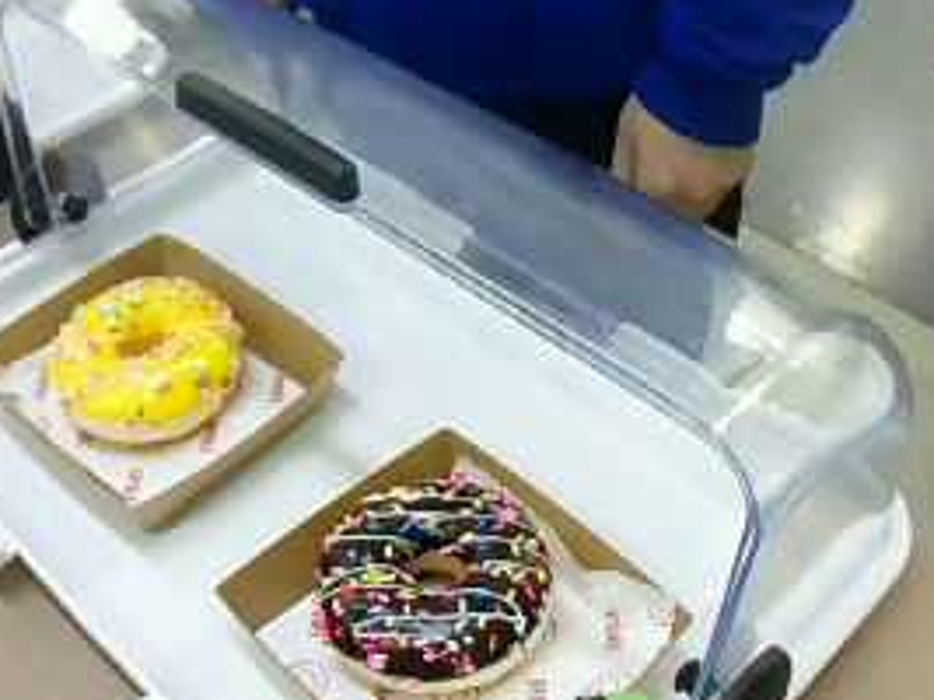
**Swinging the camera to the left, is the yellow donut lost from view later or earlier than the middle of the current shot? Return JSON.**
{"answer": "later"}

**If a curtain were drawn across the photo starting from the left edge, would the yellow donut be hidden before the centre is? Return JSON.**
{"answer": "yes"}

